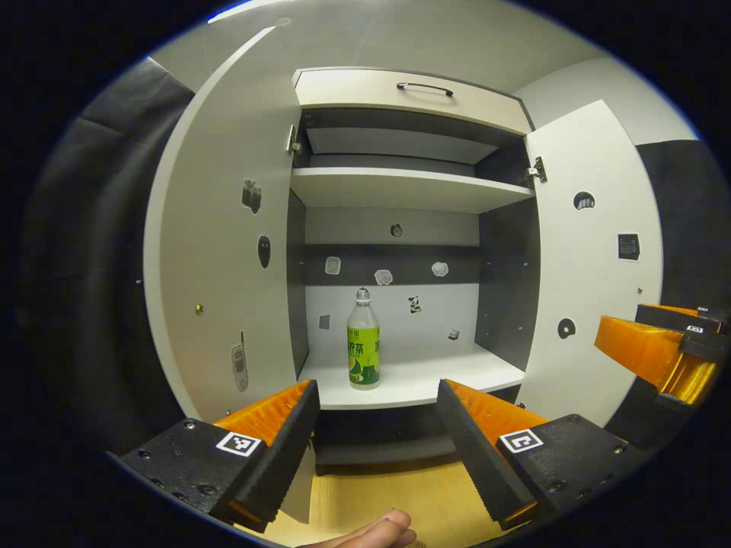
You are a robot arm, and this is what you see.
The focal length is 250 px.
farther of point <287, 343> and point <454, 229> ... point <454, 229>
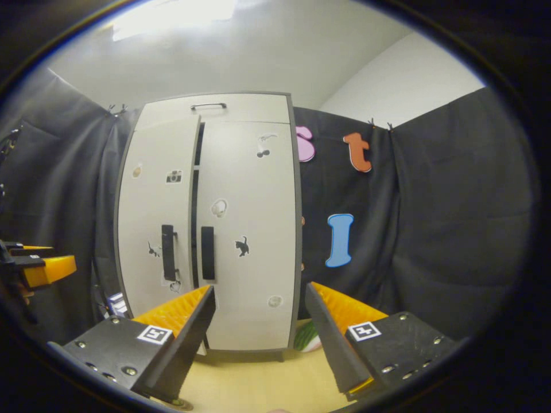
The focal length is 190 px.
farther of point <313, 89> and point <247, 133> ... point <313, 89>
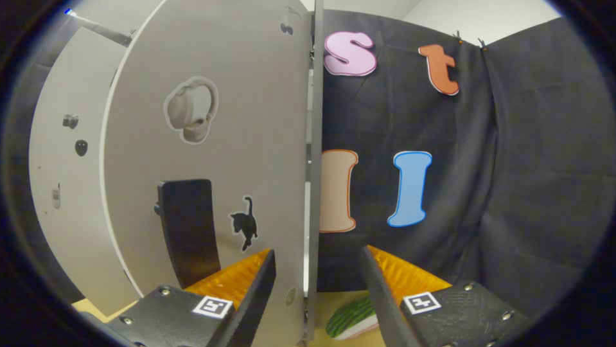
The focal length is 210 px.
farther of point <290, 259> and point <367, 307> ... point <367, 307>
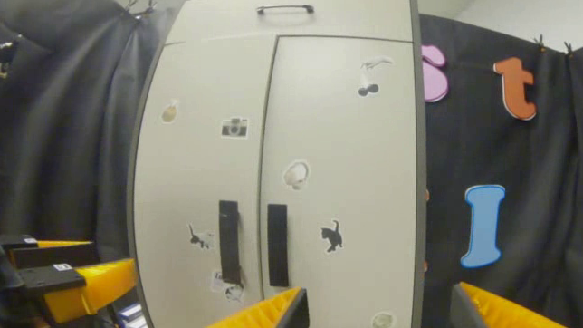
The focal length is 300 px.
farther of point <387, 143> and point <539, 43> ... point <539, 43>
